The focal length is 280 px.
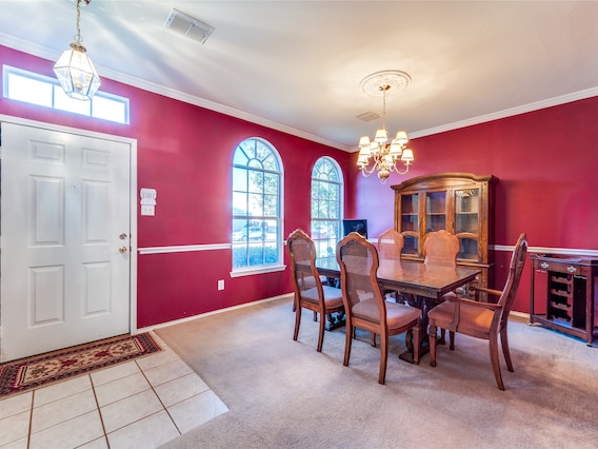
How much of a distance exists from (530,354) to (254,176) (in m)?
3.75

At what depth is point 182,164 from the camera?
338 centimetres

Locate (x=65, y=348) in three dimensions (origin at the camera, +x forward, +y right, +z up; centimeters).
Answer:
(266, -215, -114)

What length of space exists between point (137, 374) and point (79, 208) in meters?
1.63

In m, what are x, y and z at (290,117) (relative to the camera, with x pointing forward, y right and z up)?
(3.99, -0.11, 1.54)

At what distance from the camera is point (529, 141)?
3.40 metres

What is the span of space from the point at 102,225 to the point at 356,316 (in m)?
2.60

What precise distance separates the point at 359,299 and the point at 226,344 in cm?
138

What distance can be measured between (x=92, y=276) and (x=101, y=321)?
465mm

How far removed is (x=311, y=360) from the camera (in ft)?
7.80

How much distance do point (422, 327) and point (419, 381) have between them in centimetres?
55

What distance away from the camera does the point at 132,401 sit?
1905 millimetres

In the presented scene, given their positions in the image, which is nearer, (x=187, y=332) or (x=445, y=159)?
(x=187, y=332)

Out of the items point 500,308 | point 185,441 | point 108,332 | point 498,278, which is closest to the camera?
point 185,441

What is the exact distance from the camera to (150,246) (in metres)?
3.13

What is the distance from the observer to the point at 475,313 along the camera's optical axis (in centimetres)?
218

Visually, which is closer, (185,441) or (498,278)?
(185,441)

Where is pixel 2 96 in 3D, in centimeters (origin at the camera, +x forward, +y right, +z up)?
(241, -245, 106)

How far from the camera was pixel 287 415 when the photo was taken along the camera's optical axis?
172 cm

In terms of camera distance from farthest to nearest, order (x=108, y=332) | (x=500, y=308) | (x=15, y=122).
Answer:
(x=108, y=332)
(x=15, y=122)
(x=500, y=308)

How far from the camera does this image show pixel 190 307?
11.2 ft

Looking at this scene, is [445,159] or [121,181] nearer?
[121,181]

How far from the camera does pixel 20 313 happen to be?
2.46 metres
